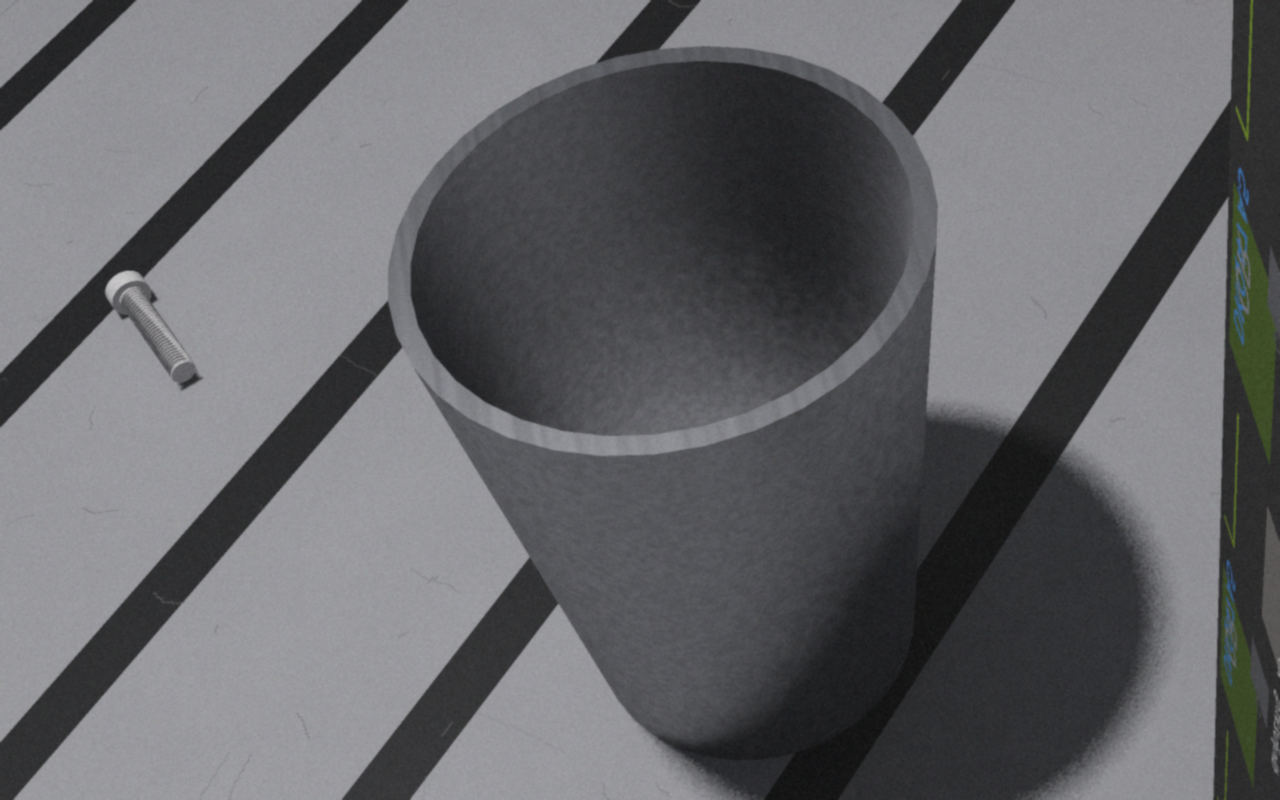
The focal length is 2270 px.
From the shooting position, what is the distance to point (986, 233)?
40.3 cm

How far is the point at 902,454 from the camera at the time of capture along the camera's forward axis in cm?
29.9

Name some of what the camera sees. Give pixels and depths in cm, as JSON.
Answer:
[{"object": "cup", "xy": [683, 314], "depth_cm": 34.3}]

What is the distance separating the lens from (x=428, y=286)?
30.2 centimetres

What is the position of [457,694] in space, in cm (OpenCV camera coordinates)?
(-2.9, 4.7, 36.0)

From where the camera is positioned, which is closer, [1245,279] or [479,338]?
[1245,279]

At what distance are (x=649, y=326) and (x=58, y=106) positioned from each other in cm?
18.5

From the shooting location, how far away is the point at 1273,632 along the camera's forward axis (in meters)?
0.200

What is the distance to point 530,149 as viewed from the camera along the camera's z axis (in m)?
0.315

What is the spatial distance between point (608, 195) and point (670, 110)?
0.65 inches

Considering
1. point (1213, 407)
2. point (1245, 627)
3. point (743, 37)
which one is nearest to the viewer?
point (1245, 627)

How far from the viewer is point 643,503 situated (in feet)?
0.915

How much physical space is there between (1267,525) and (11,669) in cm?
24.7

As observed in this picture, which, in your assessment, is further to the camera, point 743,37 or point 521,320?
point 743,37

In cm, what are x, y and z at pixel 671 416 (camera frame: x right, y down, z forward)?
(0.5, 0.3, 35.6)

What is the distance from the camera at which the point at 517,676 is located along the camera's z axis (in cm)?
36.1

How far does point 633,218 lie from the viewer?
0.330 m

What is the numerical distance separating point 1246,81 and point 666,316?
7.02 inches
